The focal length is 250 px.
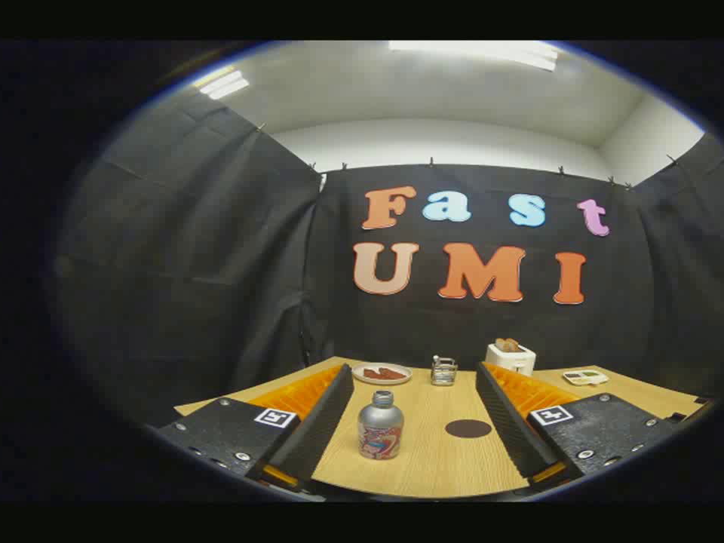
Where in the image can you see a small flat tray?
[585, 377]

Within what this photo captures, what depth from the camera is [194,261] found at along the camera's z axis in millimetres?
711

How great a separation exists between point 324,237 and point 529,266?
100.0 centimetres

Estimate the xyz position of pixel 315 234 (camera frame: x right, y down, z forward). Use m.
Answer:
(-0.250, -0.220, 1.283)

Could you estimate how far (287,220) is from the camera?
1137mm

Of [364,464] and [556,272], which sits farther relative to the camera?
[556,272]

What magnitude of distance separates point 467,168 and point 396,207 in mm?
434

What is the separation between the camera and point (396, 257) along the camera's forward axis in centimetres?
111.7

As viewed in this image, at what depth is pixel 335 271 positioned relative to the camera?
4.037 feet

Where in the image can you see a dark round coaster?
(468, 428)

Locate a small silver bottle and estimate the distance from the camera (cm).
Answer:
[380, 426], 29.6 cm

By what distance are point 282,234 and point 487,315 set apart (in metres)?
1.015

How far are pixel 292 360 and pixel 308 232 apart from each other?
76.2cm

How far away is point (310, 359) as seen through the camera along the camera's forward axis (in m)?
1.194

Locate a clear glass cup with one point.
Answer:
[443,370]

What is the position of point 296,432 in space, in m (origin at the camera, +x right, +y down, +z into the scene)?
(-0.027, 0.065, 0.069)

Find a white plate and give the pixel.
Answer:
(382, 373)

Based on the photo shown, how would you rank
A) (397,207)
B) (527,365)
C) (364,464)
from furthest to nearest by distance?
1. (397,207)
2. (527,365)
3. (364,464)

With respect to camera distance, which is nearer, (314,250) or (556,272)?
(556,272)

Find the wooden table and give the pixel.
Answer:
[438, 460]

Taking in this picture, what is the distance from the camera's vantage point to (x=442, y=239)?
3.451 feet

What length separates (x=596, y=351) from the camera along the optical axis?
26.48 inches

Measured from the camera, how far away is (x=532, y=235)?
35.51 inches
